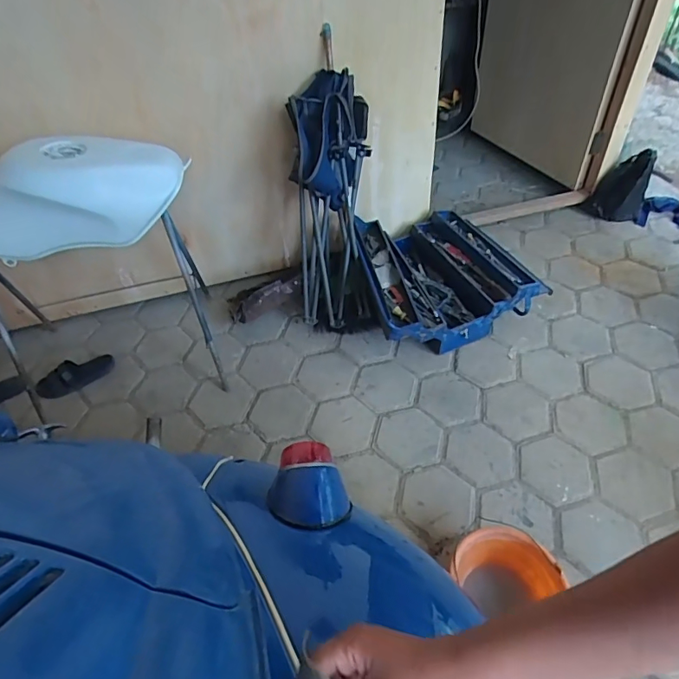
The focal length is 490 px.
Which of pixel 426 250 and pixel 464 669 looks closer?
pixel 464 669

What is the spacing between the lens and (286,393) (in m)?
1.556

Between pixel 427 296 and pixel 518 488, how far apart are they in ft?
2.228

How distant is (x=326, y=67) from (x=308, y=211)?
442mm

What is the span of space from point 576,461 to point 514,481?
198mm

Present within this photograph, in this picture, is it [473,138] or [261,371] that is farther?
[473,138]

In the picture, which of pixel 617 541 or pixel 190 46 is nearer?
pixel 617 541

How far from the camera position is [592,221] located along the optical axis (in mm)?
2062

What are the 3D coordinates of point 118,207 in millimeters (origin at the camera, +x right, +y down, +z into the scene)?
(-584, -349, 1285)

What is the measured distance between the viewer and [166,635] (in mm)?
339

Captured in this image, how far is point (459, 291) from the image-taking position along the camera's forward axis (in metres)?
1.721

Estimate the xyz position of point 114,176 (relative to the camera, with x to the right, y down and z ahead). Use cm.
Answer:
(-58.9, -42.8, 127.7)

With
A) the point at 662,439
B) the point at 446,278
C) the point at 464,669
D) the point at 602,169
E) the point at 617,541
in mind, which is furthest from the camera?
the point at 602,169

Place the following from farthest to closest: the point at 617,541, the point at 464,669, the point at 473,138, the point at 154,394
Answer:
the point at 473,138, the point at 154,394, the point at 617,541, the point at 464,669

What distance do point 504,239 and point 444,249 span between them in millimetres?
276

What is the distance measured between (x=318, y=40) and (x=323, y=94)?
251 millimetres

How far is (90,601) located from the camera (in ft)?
1.106

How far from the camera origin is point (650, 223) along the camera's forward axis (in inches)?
81.08

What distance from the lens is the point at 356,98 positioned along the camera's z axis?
149.1cm

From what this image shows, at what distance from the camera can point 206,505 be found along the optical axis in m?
0.718

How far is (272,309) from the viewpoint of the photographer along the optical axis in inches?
68.66

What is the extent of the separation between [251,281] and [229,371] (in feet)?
1.505

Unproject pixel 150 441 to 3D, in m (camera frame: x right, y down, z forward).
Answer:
(-0.463, 0.249, 1.190)
